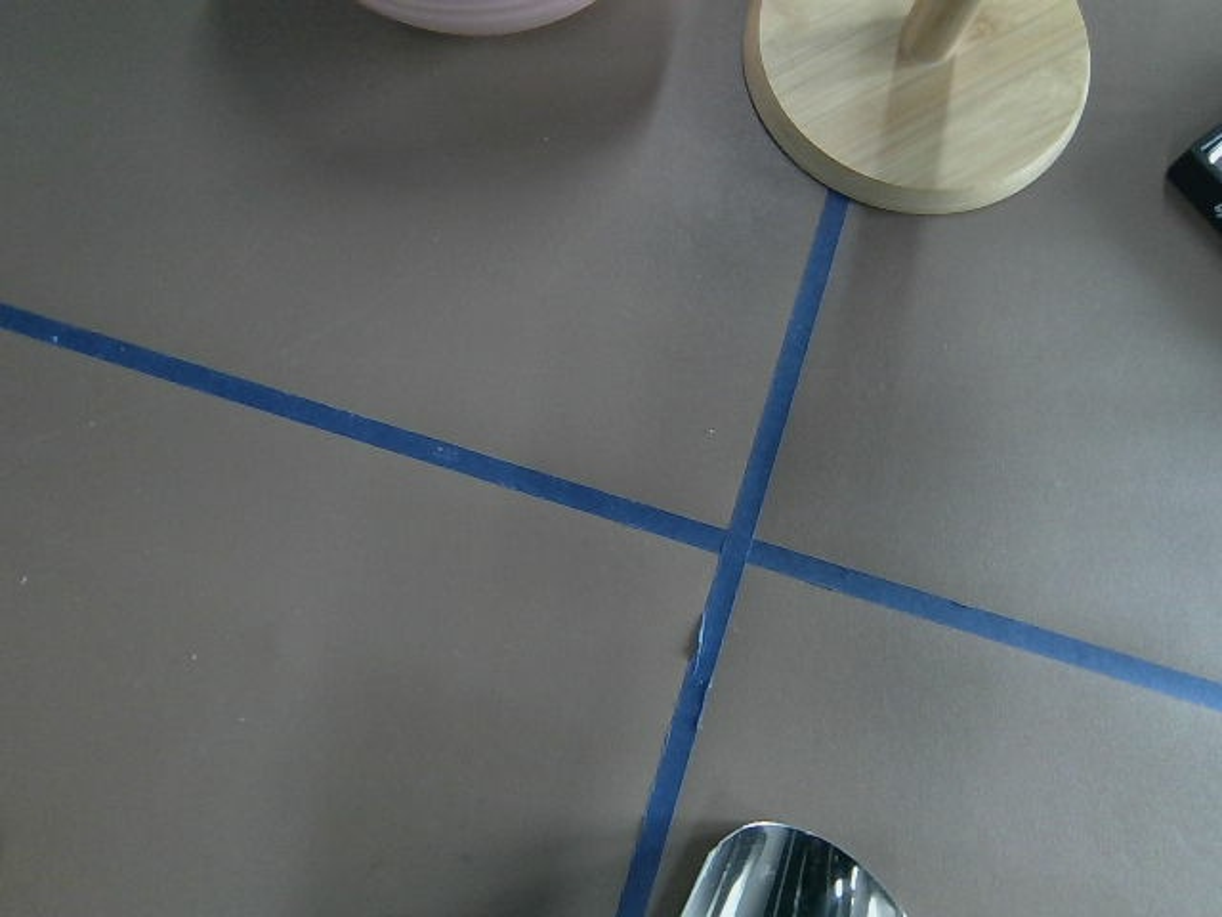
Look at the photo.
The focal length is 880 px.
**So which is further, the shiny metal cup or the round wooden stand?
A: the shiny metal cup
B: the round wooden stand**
B: the round wooden stand

